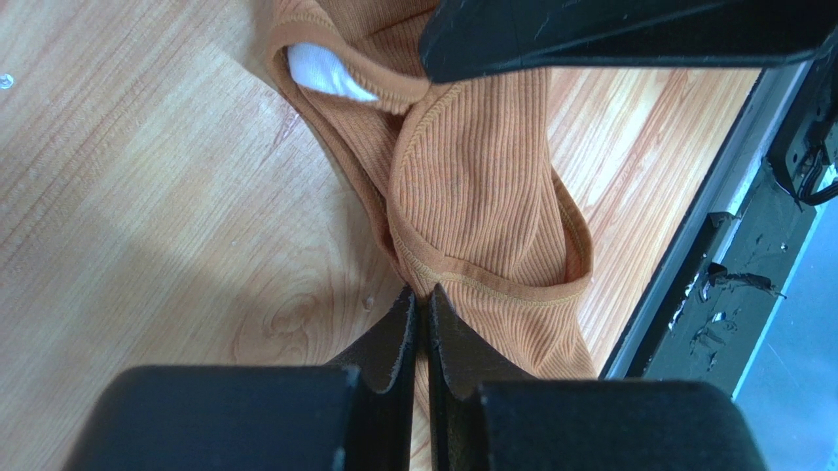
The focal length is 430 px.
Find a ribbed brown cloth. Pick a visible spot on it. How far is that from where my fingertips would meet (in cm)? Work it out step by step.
Where the fingertips would meet: at (422, 294), depth: about 14.9 cm
Ribbed brown cloth: at (437, 148), depth: about 13.3 cm
Ahead = object depth - fingertip depth = 13.3 - 14.9 = -1.6 cm
Right of the fingertips: about 0.5 cm
Down from the fingertips: about -4.8 cm
Distance = sqrt(ahead^2 + right^2 + down^2) = sqrt((-1.6)^2 + 0.5^2 + (-4.8)^2) = 5.1 cm
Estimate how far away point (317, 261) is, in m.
0.133
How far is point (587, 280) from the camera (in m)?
0.165
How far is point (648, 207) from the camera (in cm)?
22.2
